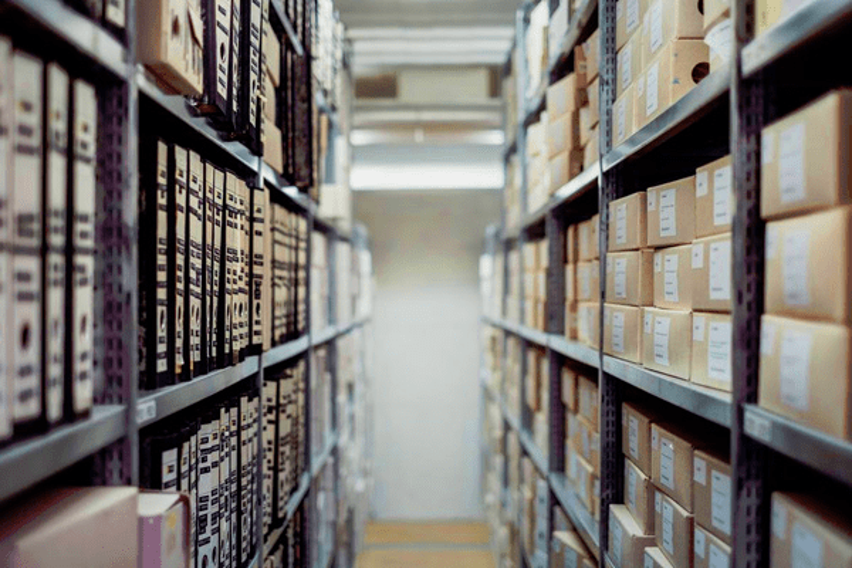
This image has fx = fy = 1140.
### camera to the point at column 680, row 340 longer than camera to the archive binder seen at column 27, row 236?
Yes.

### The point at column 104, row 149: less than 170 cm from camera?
Yes.

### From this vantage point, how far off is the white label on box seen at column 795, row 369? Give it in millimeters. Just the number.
1146

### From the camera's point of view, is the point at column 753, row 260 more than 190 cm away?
No.

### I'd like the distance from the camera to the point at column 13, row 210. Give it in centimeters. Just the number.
100.7

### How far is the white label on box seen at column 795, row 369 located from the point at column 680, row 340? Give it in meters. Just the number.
0.346

